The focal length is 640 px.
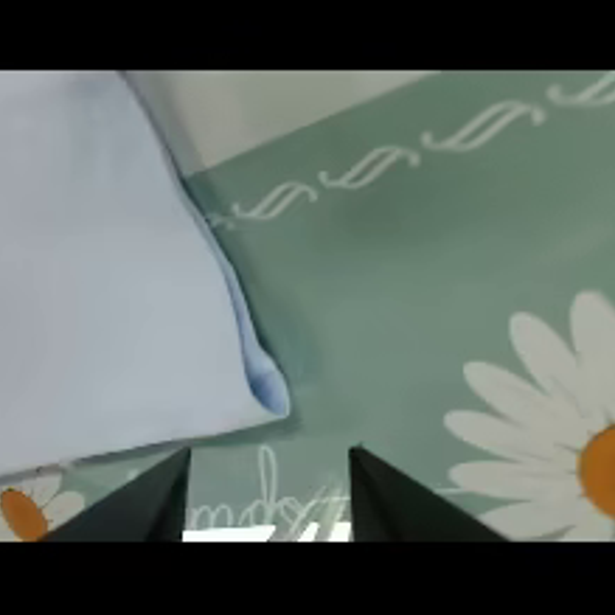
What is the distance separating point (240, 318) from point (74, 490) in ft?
0.524

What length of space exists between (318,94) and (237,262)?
0.065 meters

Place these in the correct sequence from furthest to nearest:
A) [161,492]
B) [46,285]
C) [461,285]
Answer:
[46,285] > [461,285] > [161,492]

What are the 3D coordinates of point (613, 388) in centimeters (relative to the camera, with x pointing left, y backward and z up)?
(-8.8, -19.1, -2.4)

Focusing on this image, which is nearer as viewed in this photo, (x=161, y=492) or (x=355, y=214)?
(x=161, y=492)

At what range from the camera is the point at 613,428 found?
194 mm

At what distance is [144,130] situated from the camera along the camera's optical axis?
0.228 meters

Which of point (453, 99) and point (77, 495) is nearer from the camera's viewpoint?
point (453, 99)

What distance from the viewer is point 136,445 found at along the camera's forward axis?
293 mm

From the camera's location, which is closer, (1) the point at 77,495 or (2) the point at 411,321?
(2) the point at 411,321

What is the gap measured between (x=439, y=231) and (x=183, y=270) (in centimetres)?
9.8

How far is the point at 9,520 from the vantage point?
366 mm

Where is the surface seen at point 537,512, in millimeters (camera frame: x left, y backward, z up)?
(-76, -214, -68)

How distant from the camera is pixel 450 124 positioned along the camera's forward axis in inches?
7.33

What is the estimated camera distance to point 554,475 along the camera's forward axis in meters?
0.207

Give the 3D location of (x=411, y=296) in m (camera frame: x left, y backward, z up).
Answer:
(-0.033, -0.208, 0.003)

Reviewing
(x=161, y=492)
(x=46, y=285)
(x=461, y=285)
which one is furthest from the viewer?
(x=46, y=285)

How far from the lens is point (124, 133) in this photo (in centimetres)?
23.2

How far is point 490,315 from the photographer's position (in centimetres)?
20.0

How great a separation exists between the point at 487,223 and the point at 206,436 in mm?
147

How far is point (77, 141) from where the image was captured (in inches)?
9.53

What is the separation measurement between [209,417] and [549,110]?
0.549 ft

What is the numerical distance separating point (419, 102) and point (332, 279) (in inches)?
2.43
